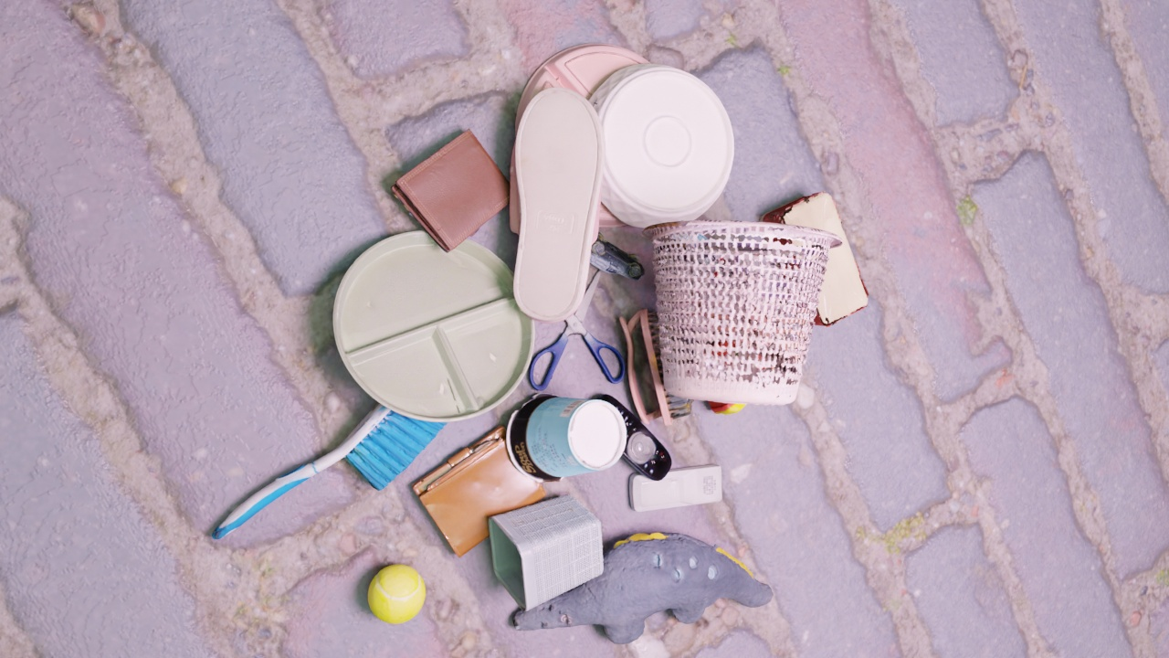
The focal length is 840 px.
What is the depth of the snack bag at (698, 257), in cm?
108.5
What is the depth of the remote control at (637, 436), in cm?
106.2
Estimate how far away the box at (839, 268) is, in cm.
111.2
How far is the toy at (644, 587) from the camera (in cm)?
105.4
